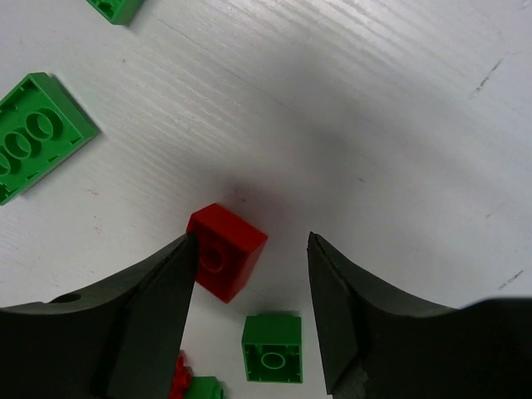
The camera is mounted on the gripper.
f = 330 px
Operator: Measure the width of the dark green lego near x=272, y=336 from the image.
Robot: Approximately 3.1 cm.
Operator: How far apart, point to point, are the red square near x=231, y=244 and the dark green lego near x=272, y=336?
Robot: Approximately 6.1 cm.
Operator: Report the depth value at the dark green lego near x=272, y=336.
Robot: Approximately 17.2 cm.
